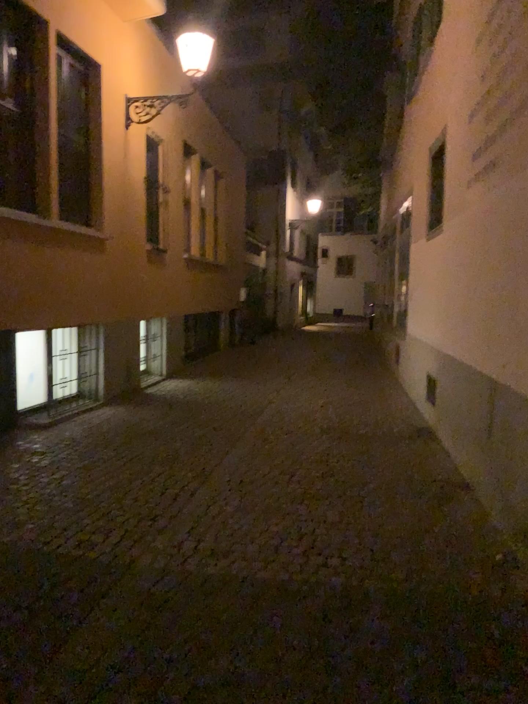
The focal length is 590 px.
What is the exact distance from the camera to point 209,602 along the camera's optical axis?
289cm

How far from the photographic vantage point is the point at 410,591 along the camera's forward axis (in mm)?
2975

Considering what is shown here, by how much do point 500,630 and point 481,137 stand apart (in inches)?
126

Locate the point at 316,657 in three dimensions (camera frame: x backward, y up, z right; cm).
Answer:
(-244, -130, 22)

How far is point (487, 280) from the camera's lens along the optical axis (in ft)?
13.3

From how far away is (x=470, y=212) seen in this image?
4426mm

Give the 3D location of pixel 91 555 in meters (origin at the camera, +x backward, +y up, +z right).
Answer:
(-3.36, -1.21, -0.99)

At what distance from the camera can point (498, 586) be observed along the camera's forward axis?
2955 mm

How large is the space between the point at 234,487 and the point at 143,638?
1.94 metres

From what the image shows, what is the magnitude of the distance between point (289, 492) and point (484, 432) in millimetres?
1470

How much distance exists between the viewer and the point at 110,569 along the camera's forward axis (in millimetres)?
3211

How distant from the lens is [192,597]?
2955mm

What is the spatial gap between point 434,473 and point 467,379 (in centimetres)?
88

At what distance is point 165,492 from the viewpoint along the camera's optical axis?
4363 millimetres

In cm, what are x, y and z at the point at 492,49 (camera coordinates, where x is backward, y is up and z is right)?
(-398, 201, 156)

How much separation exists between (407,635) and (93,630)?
4.61ft

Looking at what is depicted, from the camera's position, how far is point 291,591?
9.86ft
